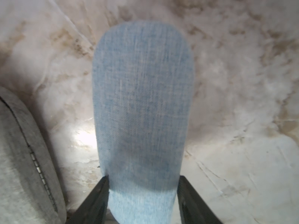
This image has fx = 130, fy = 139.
| pixel column 222, row 118 range from camera | 0.104 meters |
| pixel column 282, row 91 distance from lens | 0.095 meters |
| pixel column 54, row 210 z-depth | 0.118 meters |
